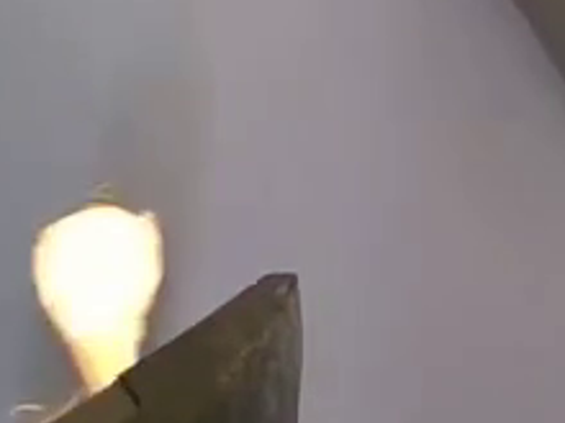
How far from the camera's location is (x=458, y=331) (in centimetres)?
25.8

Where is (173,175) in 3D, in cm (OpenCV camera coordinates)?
(-3.8, -1.3, 30.5)

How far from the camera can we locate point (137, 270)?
0.26 metres

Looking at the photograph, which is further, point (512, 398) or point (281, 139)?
point (281, 139)

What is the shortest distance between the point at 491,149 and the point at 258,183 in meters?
0.08

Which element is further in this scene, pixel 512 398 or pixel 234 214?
pixel 234 214

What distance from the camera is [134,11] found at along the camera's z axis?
1.145 ft

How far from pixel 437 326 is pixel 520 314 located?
26 millimetres

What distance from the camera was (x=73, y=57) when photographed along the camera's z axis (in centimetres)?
34.1

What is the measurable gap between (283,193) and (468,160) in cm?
6.6

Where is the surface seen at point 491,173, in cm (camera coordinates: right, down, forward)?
(7.3, -1.3, 28.3)

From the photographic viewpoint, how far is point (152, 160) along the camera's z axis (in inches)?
12.22

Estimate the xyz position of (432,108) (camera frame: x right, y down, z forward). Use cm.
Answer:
(5.6, -3.8, 30.1)

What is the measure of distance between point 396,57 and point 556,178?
78 millimetres

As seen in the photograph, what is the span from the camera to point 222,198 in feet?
0.97

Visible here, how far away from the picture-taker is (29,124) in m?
0.33

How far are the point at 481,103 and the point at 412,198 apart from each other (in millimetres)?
47

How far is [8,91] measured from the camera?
33.8cm

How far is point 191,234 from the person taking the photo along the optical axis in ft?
0.96

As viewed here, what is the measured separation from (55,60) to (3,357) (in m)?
0.12
